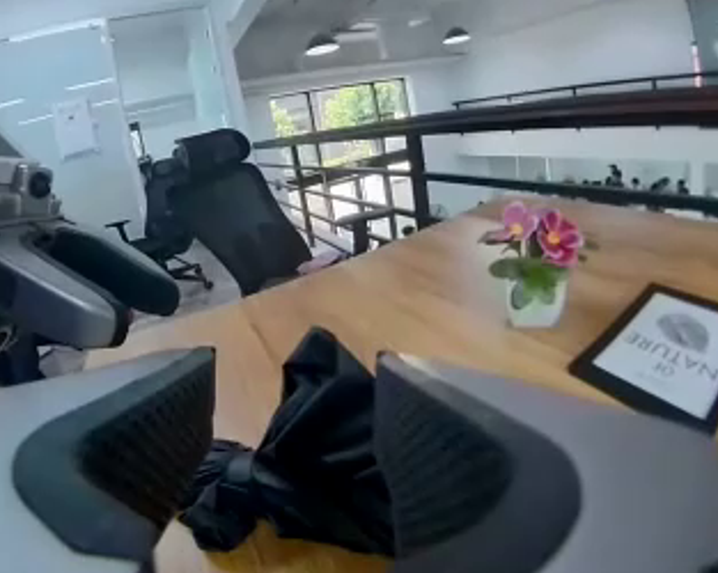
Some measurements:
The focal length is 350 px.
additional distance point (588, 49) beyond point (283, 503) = 4.15 m
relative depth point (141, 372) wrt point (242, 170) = -1.24 m
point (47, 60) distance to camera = 1.66 m
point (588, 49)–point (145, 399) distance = 6.81 m
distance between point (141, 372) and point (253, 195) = 1.37 m
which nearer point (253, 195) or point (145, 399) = Point (145, 399)
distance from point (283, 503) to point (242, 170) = 1.33 m
